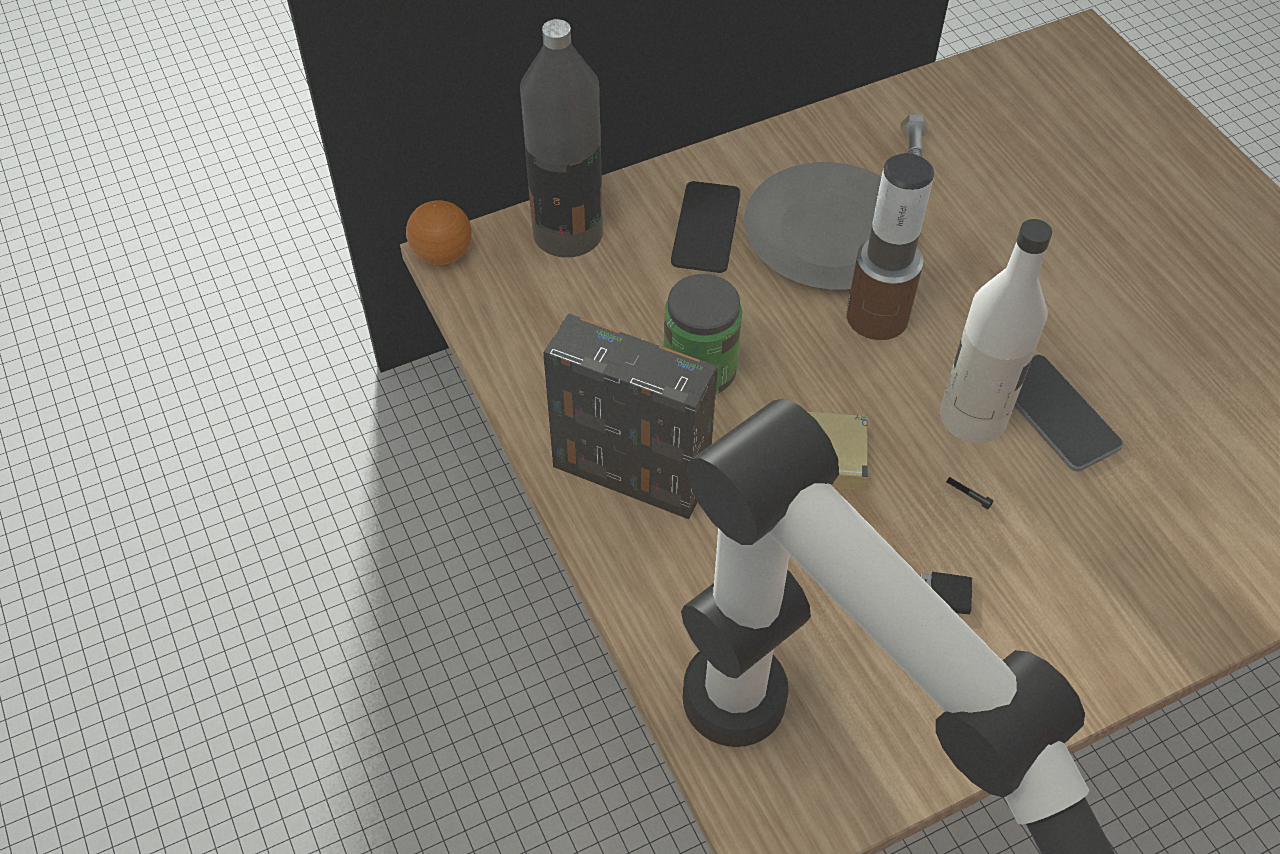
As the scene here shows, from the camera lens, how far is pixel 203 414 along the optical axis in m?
2.34

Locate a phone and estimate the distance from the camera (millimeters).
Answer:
(1064, 417), 1558 millimeters

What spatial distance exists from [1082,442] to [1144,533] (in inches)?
4.81

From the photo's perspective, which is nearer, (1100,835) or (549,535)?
(1100,835)

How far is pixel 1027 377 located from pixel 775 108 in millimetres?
910

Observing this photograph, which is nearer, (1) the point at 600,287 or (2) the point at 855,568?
(2) the point at 855,568

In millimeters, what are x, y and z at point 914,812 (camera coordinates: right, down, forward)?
(257, 362, 1303)

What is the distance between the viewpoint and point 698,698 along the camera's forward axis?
133.2 cm

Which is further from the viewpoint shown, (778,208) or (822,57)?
(822,57)

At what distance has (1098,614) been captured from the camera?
1.42 meters

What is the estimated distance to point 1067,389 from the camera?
5.186 ft

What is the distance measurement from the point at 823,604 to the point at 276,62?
1.94 m

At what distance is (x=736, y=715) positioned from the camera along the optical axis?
1.32m

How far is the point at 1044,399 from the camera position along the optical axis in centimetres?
157.2

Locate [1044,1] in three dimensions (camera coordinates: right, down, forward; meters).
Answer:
(0.866, -0.911, 2.976)

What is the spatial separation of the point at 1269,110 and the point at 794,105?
3.578 ft

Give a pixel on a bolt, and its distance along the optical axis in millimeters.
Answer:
[971,493], 1498 millimeters

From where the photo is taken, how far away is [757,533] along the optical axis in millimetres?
1006

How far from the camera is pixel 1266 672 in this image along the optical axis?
2070mm
